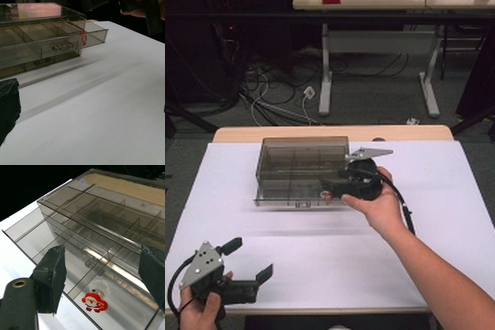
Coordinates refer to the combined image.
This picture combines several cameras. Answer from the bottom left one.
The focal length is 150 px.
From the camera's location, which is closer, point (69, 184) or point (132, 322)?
point (132, 322)

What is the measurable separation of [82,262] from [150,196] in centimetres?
15.8

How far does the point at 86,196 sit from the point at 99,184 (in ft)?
0.117

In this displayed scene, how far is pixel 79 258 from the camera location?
27.7 centimetres

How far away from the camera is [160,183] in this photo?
206 millimetres

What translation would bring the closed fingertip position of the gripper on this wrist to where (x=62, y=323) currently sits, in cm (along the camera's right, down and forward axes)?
(-4.3, 10.2, 10.3)

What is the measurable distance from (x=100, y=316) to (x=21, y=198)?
2.836 feet

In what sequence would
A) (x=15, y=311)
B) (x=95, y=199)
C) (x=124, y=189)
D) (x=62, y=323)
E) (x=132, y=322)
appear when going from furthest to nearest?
(x=95, y=199) > (x=124, y=189) > (x=62, y=323) > (x=132, y=322) > (x=15, y=311)

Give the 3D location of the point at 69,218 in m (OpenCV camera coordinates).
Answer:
(-0.016, -0.039, 0.199)

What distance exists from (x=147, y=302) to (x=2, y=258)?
0.301m

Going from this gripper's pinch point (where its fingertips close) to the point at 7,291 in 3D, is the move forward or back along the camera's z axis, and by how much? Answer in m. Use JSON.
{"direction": "back", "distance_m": 0.047}

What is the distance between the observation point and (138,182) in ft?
0.741

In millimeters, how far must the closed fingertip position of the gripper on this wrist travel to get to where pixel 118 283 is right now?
136

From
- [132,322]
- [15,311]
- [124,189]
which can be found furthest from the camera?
[124,189]

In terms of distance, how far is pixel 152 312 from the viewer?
0.195 m

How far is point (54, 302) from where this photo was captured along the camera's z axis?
7.6 centimetres

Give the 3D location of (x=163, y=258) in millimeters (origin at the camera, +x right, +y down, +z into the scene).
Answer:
(42, 6, 75)

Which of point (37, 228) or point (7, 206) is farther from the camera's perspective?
point (7, 206)

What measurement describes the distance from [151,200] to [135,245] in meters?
0.114

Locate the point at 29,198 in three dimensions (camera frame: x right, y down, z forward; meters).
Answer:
(-0.317, -0.295, 0.909)

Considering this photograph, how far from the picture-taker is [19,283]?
7.0 centimetres

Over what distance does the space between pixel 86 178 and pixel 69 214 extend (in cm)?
12.2

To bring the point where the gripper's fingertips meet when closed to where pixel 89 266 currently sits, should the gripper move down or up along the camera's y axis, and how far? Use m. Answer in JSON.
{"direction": "down", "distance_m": 0.024}

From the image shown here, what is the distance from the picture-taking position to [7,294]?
0.063 metres

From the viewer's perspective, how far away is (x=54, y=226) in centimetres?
26.2

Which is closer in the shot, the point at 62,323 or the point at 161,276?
the point at 161,276

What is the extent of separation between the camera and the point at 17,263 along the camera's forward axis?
31.3 cm
